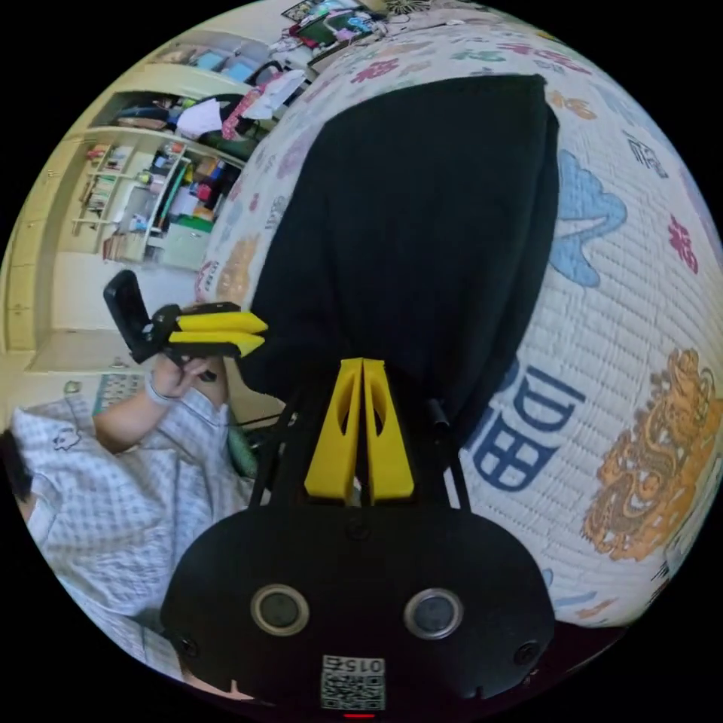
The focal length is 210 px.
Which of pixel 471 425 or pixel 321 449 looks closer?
pixel 321 449

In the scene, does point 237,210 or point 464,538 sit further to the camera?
point 237,210

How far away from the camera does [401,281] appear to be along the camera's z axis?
0.14 metres

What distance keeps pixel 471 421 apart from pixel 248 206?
1.839ft

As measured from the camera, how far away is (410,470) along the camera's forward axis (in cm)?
6.3

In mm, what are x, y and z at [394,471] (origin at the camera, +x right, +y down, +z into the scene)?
(12, 34, 63)

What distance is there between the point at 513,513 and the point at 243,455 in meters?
0.40

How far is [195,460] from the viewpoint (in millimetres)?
255

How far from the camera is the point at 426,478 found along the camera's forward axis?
0.06 metres

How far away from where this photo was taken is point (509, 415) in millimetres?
105

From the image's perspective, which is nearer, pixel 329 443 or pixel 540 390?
pixel 329 443

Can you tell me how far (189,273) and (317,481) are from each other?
2.77 metres

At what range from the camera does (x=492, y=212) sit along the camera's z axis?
96 mm

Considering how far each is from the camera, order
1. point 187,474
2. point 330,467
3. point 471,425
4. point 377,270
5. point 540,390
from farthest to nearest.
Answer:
point 187,474 > point 377,270 > point 471,425 > point 540,390 > point 330,467

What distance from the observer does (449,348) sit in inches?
4.76

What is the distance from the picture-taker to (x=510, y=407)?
0.10 metres

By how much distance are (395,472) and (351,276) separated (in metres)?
0.15

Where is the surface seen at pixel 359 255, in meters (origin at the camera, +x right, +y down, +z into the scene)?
(0.001, -0.090, 0.159)

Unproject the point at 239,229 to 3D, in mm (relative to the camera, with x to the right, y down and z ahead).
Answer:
(-270, -308, 374)

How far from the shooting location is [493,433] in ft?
0.36

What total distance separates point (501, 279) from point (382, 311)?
3.28 inches

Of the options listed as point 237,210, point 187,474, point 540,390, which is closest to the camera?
point 540,390

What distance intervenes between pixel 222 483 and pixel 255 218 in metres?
0.48
